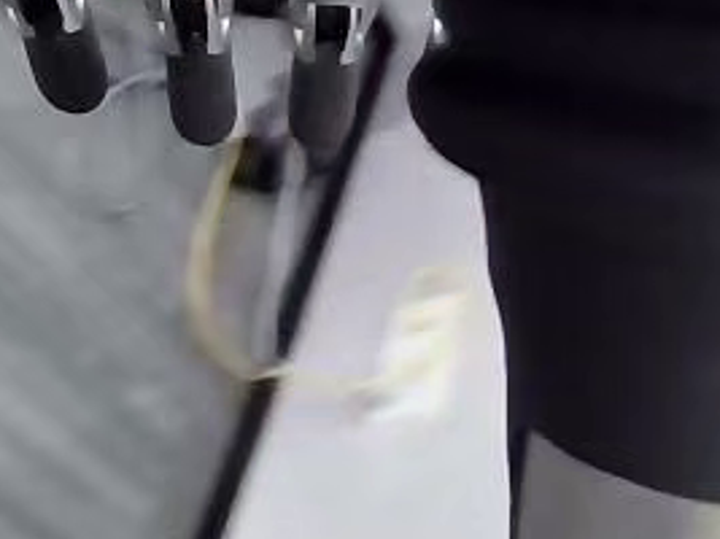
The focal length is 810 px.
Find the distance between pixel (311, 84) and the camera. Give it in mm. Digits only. 178
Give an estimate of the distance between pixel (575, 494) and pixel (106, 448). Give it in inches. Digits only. 40.1
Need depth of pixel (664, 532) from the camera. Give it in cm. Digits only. 6.3
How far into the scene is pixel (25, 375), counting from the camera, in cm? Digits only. 91.1
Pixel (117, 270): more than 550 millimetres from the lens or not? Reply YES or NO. YES
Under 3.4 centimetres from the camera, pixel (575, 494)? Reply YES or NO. NO
